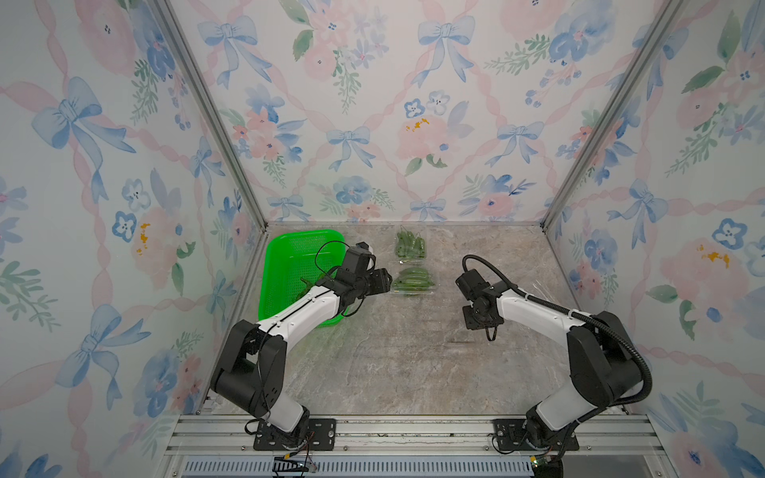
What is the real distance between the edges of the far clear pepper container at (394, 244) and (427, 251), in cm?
12.8
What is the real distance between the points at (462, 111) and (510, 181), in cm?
34.3
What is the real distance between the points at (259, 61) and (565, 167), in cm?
103.7
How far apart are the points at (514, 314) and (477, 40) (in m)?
0.705
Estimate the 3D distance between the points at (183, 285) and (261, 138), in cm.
51.6
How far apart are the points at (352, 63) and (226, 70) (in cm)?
34.6
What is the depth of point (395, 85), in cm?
86.4
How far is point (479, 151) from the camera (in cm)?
102.2
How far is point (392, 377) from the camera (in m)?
0.850
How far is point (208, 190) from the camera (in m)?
0.911
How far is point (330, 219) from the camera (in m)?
1.253
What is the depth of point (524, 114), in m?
0.916
